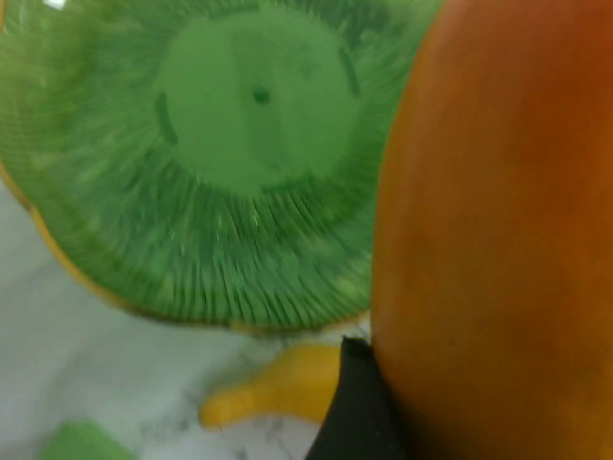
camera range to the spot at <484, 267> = 7.8 centimeters.
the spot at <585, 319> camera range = 7.2 centimeters.
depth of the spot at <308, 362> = 24.0 centimeters.
